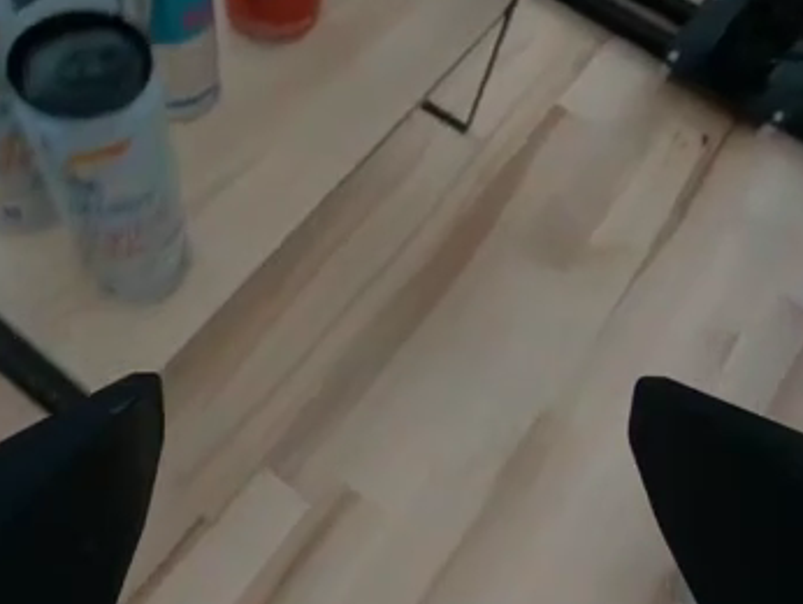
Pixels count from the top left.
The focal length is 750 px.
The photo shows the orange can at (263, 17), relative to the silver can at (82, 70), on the right.
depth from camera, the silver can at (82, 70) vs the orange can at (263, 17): closer
